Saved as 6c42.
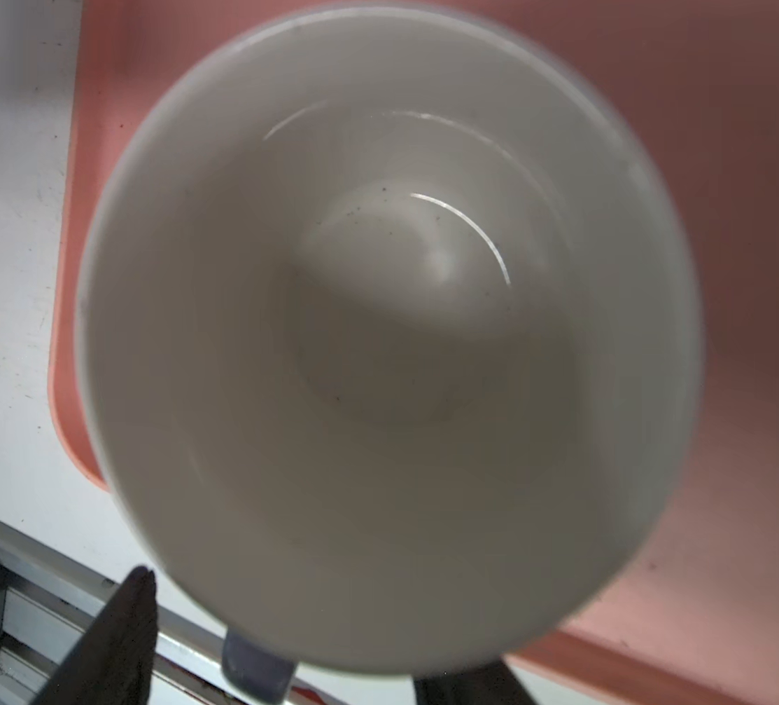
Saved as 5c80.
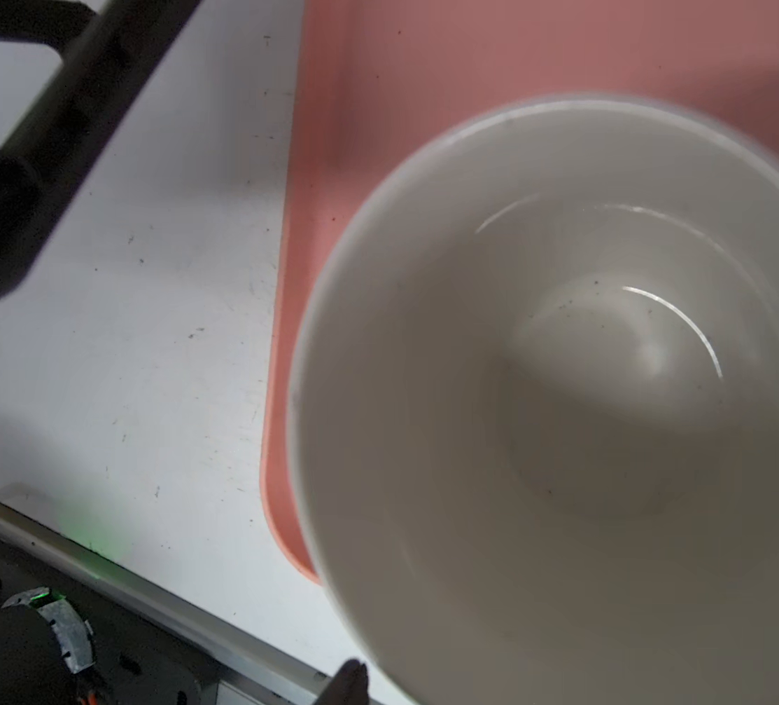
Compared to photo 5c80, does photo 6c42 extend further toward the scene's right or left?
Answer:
right
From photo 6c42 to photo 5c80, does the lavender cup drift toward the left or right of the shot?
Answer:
right
